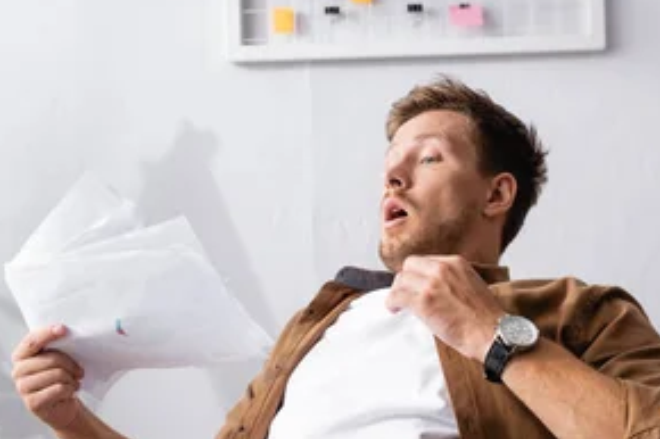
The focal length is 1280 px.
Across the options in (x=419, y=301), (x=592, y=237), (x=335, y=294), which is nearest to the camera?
(x=419, y=301)

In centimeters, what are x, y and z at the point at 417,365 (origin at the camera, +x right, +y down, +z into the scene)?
(11, 19, 167)

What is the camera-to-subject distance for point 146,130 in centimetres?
297

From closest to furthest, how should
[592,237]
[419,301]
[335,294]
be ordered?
[419,301] → [335,294] → [592,237]

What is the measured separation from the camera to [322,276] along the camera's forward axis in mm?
2905

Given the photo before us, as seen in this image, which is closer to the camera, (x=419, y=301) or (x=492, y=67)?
(x=419, y=301)

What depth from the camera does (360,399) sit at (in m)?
1.66

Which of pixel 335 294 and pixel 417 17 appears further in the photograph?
pixel 417 17

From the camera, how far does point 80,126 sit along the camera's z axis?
118 inches

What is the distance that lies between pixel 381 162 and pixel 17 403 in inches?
40.1

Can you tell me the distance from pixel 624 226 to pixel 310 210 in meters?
0.70

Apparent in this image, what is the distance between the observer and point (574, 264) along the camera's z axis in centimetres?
286

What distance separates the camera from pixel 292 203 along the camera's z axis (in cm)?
292

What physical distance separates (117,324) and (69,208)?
0.92 ft

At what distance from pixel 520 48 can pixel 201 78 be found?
727 millimetres

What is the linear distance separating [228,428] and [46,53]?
1.50 meters

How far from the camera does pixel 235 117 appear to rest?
2.95 m

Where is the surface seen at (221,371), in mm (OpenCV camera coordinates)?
(-249, 351, 2930)

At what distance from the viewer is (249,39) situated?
9.68 ft

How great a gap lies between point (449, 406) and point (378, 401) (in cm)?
9

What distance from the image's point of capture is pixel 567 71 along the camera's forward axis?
9.42ft

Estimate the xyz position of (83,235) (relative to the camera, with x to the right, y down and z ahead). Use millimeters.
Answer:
(-340, 22, 1744)

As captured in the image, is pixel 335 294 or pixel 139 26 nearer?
pixel 335 294
